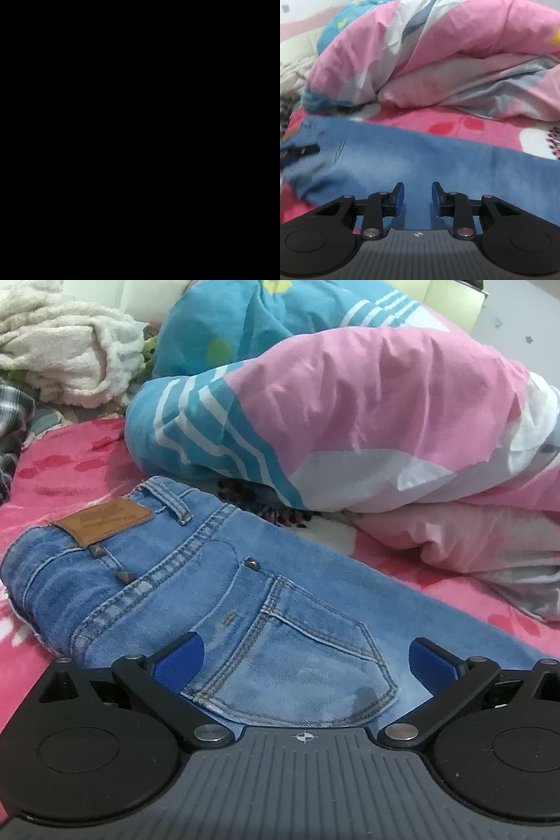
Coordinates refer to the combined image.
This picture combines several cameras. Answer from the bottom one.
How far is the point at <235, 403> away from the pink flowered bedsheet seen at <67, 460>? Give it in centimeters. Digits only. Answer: 24.6
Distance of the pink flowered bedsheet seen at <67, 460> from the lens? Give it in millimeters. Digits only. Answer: 326
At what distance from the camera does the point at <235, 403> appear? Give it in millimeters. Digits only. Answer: 233
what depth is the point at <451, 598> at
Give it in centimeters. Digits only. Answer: 30.2
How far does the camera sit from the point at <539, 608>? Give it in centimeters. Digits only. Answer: 33.1
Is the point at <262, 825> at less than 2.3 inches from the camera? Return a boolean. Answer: True
